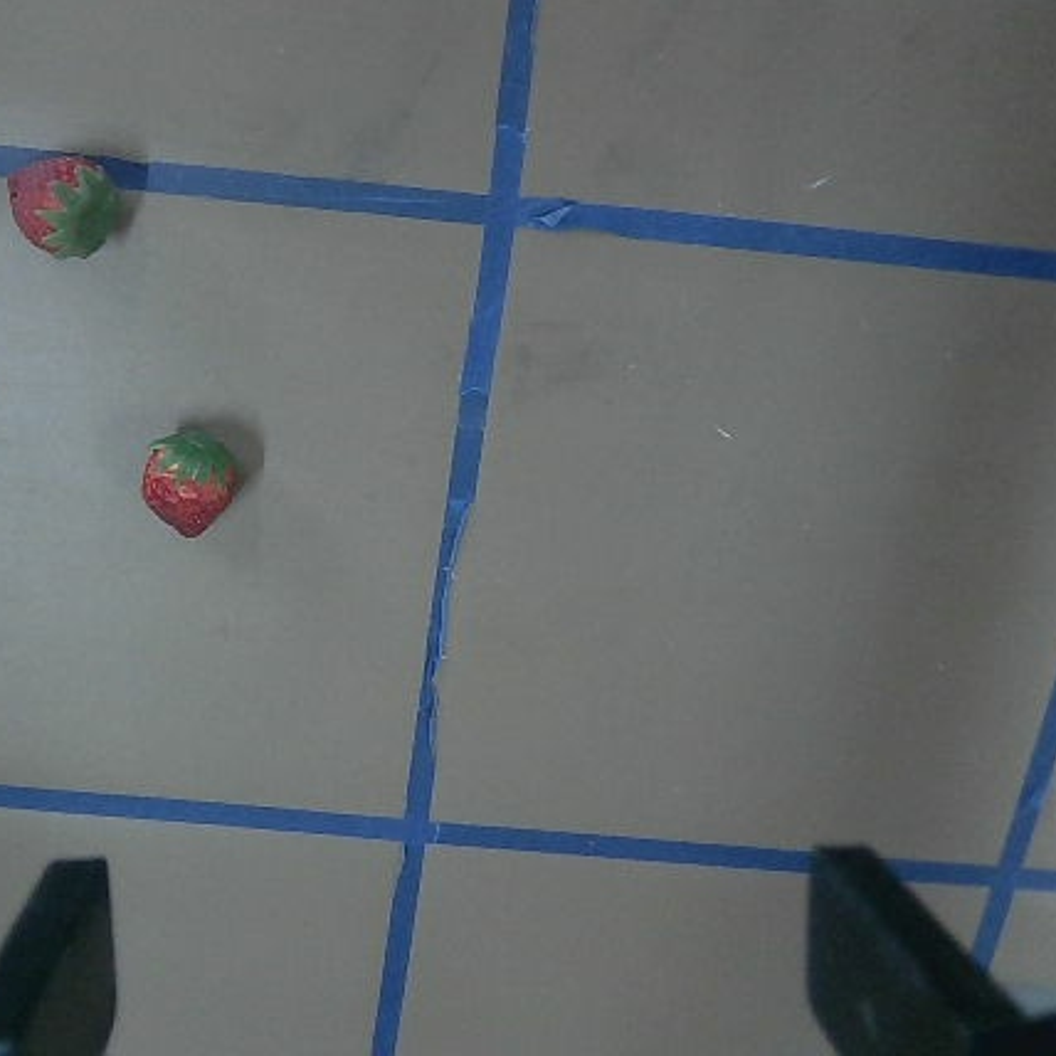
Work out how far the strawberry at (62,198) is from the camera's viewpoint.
346 millimetres

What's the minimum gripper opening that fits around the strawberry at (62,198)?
33 millimetres

